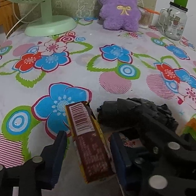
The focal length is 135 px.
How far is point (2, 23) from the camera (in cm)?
39.4
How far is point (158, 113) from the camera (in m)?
0.13
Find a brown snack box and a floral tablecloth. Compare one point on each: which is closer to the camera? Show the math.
Brown snack box: pixel (90, 143), depth ≈ 10.0 cm
Floral tablecloth: pixel (46, 82), depth ≈ 21.0 cm
Depths: 10.0 < 21.0
Closer to the camera: brown snack box
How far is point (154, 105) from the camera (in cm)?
14.2
